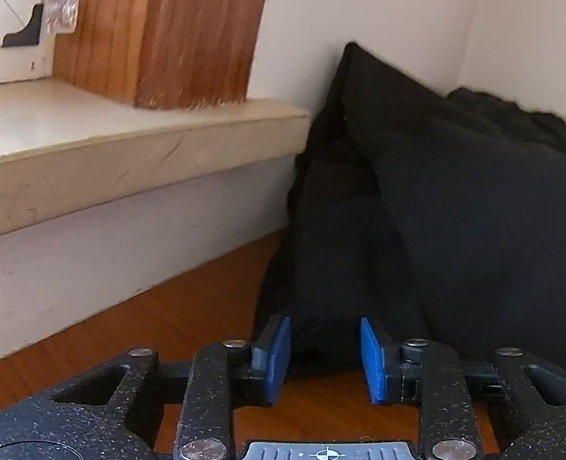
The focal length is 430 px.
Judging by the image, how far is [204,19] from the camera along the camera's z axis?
177 mm

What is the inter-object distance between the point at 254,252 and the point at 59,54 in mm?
183

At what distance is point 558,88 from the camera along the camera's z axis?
1.901 ft

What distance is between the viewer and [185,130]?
0.523 feet

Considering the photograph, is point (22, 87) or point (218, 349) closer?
point (218, 349)

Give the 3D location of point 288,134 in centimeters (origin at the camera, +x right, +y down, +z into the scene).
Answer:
(0.3, -5.0, 21.9)

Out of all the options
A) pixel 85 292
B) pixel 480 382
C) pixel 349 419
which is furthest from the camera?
pixel 85 292

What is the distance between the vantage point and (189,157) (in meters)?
0.168

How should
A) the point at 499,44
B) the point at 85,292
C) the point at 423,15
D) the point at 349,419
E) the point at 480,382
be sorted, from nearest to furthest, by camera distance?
1. the point at 480,382
2. the point at 349,419
3. the point at 85,292
4. the point at 423,15
5. the point at 499,44

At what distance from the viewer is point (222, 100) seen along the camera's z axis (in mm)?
202

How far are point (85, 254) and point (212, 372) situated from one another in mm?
149

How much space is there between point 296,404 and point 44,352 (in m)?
0.124

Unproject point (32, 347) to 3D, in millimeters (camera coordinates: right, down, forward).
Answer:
(-126, 58, 180)

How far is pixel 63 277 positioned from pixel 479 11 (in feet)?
2.349

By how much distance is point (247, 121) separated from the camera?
189mm

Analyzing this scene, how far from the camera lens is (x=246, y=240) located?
30.9 cm

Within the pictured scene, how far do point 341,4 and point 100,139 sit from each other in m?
0.235

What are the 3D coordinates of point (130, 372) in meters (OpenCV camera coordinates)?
(-0.033, 0.031, 0.085)

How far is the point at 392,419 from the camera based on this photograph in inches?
6.94

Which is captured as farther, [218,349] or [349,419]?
[349,419]

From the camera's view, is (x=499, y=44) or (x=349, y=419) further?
(x=499, y=44)

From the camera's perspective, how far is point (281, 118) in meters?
0.209

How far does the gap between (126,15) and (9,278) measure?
0.129 m
